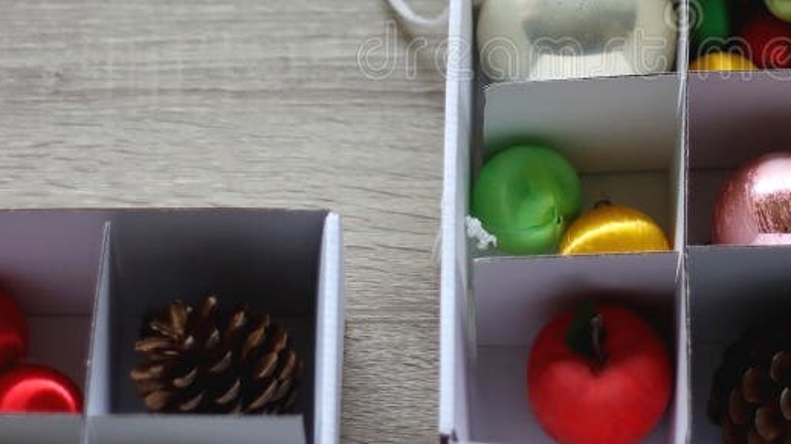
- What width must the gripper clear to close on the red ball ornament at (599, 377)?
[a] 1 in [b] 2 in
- [b] 2 in
